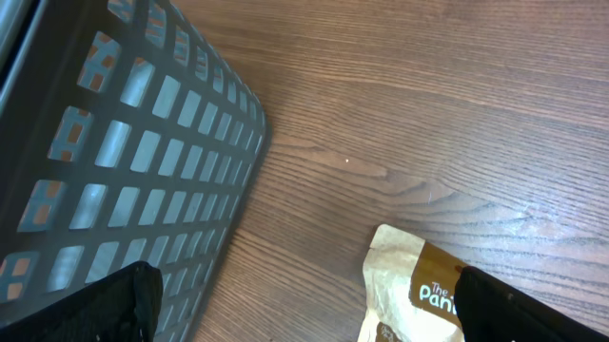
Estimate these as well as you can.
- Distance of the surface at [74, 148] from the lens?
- roughly 14.5 cm
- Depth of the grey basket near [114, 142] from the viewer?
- roughly 16.5 cm
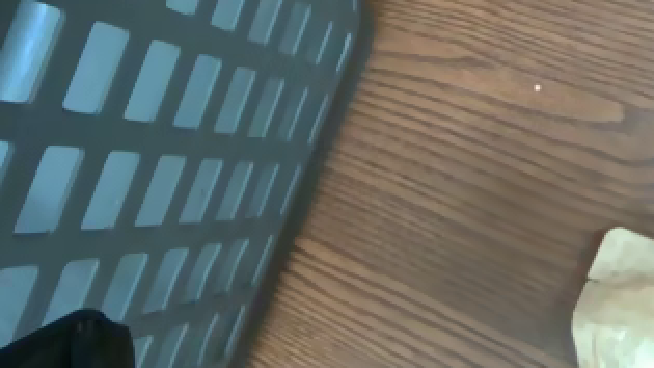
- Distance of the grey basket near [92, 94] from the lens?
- roughly 20.3 cm
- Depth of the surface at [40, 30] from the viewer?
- roughly 17.8 cm
